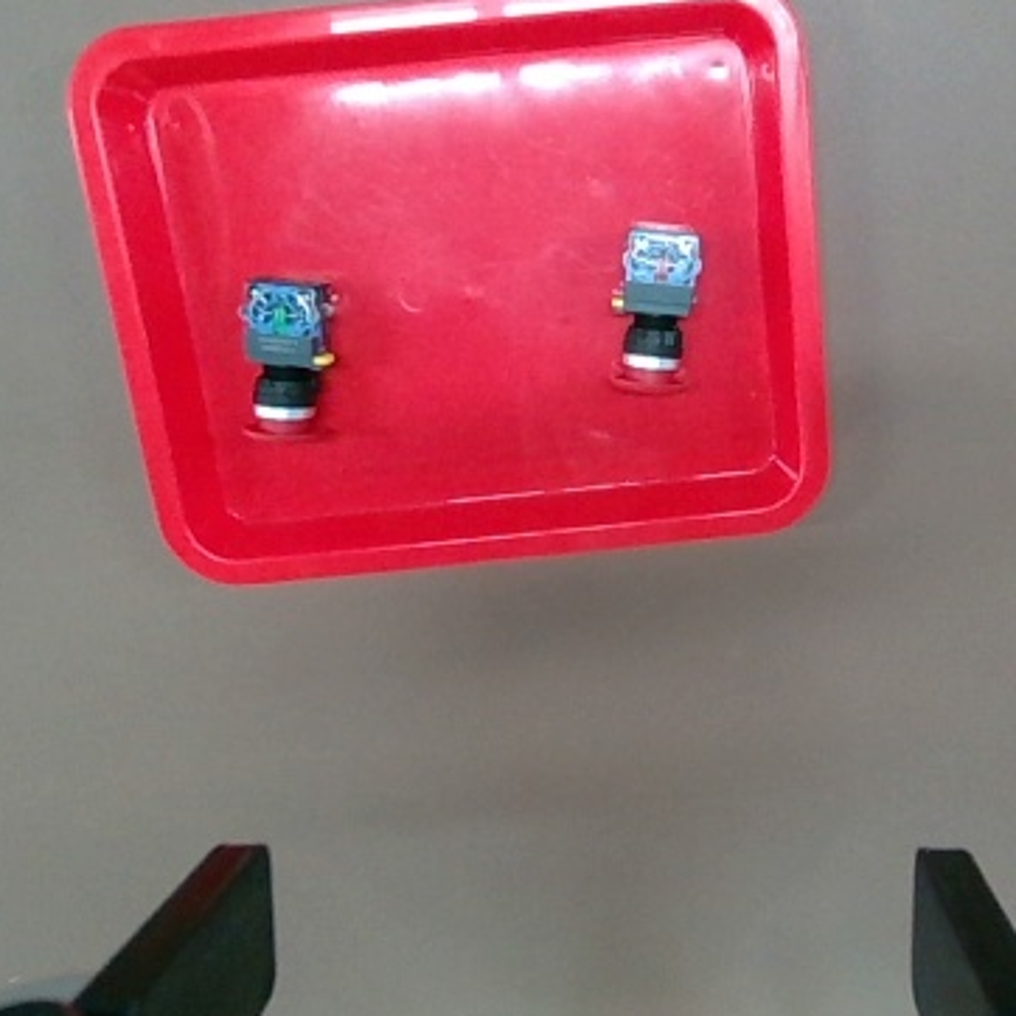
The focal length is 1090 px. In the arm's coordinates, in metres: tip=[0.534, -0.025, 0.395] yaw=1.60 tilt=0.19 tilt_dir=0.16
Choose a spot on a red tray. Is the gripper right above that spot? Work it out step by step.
Red tray: pixel (453, 155)
Where the gripper would land: (623, 374)
Error right in the picture ≈ -0.079 m
Error up in the picture ≈ 0.104 m
Picture right, in the arm's axes = (cos(yaw), sin(yaw)) = (cos(1.60), sin(1.60)) = (-0.029, 1.000)
Picture up, in the arm's axes = (-sin(yaw), cos(yaw)) = (-1.000, -0.029)
Move = error right · picture right + error up · picture up = -0.079 · (-0.029, 1.000) + 0.104 · (-1.000, -0.029) = (-0.102, -0.082) m
Target = tip + move = (0.534, -0.025) + (-0.102, -0.082) = (0.432, -0.107) m
Length of the move = √((-0.102)² + (-0.082)²) = 0.131 m
Lined up (within 0.02 m)? 0.131 ≥ 0.02, so no
